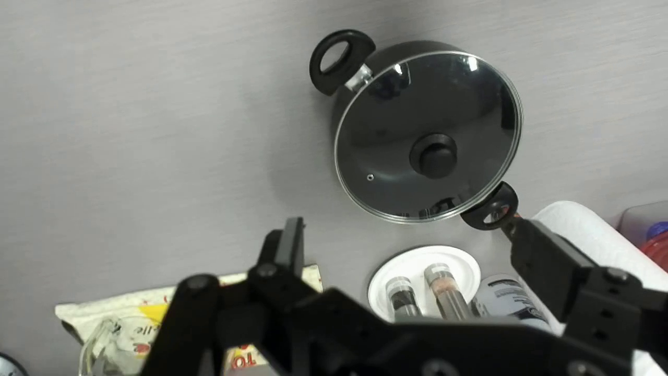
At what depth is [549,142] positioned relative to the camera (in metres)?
0.65

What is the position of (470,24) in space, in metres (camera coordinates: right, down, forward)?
(0.188, -0.230, 0.533)

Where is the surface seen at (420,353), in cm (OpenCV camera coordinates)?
(1.7, 3.3, 7.6)

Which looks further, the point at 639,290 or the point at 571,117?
the point at 571,117

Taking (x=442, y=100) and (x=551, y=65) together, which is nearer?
(x=442, y=100)

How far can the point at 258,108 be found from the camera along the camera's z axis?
0.57 meters

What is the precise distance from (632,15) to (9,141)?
3.030ft

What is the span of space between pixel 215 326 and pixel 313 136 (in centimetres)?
52.1

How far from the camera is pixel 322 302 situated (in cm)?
9.5

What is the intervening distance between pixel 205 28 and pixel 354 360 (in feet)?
1.71

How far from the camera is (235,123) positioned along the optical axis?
57.9 centimetres

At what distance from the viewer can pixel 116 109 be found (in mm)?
554

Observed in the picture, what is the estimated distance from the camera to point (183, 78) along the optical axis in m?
0.54

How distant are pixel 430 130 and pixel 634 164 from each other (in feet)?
1.50

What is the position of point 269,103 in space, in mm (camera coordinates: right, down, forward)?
(-98, -128, 567)

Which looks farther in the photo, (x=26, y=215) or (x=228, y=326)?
(x=26, y=215)

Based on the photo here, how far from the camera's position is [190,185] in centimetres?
63.1

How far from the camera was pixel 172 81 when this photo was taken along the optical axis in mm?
538

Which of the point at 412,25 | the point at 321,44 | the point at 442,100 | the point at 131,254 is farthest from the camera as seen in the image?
the point at 131,254

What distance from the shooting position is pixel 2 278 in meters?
0.71

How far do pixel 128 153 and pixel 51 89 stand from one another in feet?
0.41

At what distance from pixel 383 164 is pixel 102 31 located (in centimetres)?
40.6

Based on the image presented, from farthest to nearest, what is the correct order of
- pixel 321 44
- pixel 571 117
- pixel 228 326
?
pixel 571 117
pixel 321 44
pixel 228 326
